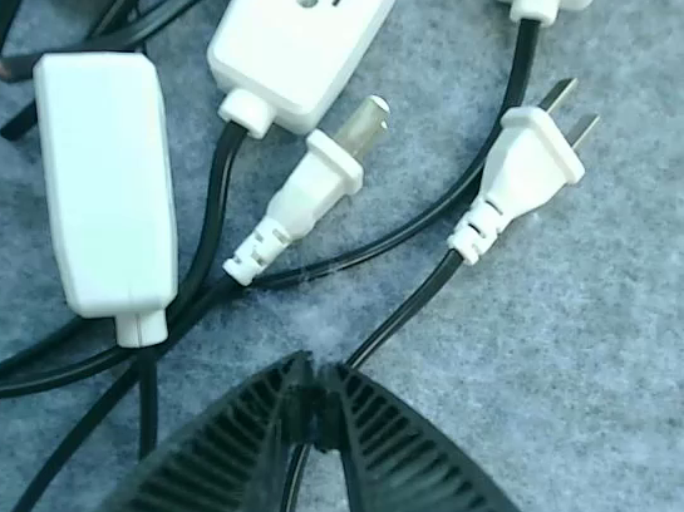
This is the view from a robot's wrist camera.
The white socket near <306, 24> lies at roughly 13 cm from the camera.
Pixel <321, 108> sits 13 cm from the camera.
Of pixel <154, 166> and pixel <456, 279>, the camera is farther from pixel <456, 279>.
The picture puts pixel <68, 407> at a depth of 13 cm.
